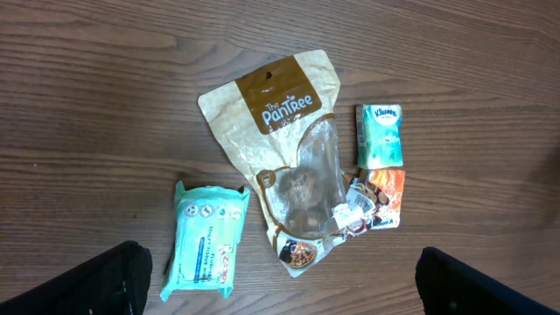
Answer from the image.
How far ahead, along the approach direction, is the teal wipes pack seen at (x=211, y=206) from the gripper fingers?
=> ~170 mm
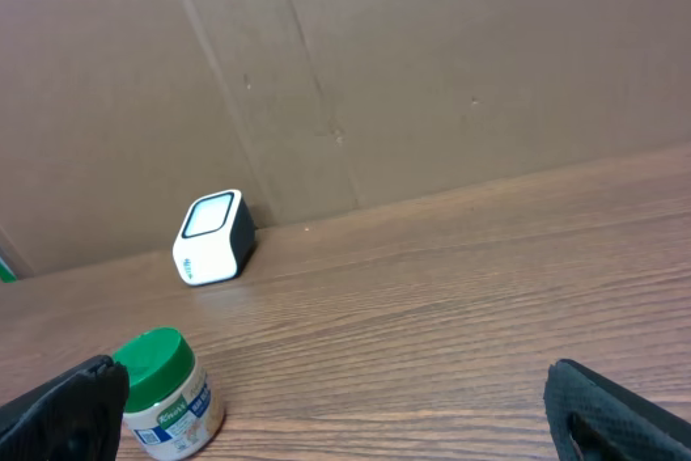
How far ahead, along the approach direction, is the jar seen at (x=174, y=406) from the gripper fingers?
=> ~151 mm
